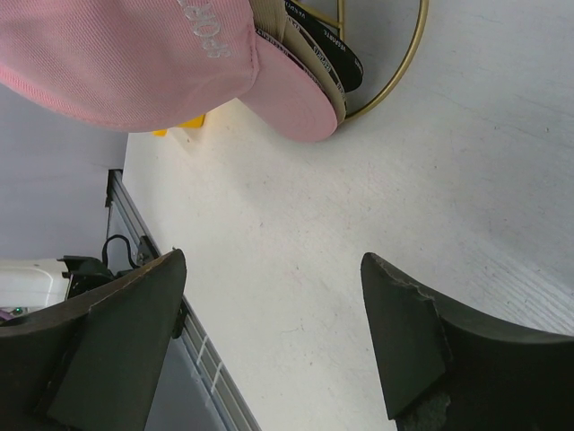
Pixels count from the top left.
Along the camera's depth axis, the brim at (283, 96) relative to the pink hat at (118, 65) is farther.
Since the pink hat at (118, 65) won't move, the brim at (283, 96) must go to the left in the image to meet it.
